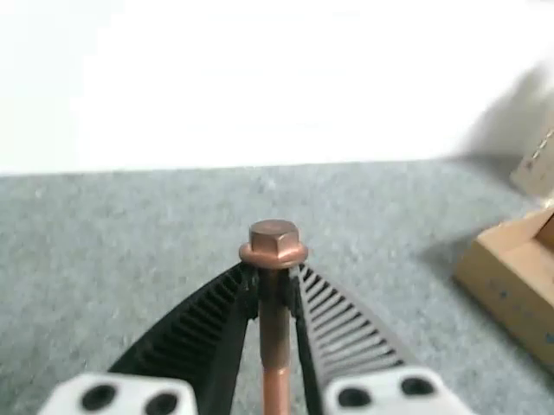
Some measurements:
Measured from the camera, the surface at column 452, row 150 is 55.1 cm away.
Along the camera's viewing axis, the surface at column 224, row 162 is 44.6 cm out.
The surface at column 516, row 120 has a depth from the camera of 55.2 cm.
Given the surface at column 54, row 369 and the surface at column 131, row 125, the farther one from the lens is the surface at column 131, row 125.
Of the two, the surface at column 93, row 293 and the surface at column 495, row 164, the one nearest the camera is the surface at column 93, row 293.
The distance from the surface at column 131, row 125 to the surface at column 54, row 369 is 23.0 cm.
